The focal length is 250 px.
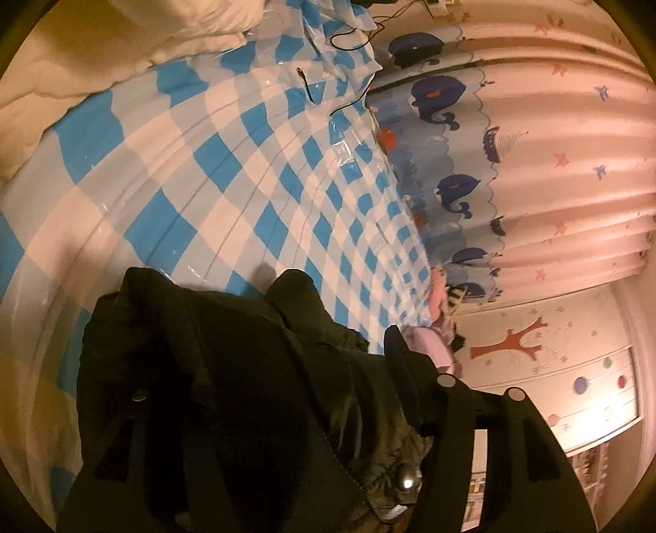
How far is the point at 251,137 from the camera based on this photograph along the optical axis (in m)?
0.289

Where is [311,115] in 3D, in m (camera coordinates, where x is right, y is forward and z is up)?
(-0.029, 0.428, 0.291)

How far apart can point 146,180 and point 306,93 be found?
36.2 centimetres

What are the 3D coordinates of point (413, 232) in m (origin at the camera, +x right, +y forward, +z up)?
(0.318, 0.880, 0.122)

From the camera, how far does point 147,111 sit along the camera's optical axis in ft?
0.449

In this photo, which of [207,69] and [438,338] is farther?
[438,338]

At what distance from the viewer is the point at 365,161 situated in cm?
62.4

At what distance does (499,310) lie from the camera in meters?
1.671

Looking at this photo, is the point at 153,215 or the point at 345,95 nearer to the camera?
the point at 153,215

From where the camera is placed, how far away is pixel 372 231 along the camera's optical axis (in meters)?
0.676

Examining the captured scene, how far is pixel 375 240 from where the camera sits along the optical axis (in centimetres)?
68.9

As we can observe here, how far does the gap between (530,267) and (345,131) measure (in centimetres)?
144.0

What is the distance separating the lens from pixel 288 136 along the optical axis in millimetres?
376

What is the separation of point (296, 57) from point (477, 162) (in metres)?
0.883

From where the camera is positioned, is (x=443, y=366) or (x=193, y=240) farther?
(x=443, y=366)

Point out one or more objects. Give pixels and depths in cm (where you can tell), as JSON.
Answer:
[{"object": "black jacket", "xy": [213, 381]}, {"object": "checked bedcover", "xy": [205, 172], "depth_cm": 21.6}]

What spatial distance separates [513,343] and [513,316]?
0.769ft

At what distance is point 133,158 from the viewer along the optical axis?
13.4 centimetres
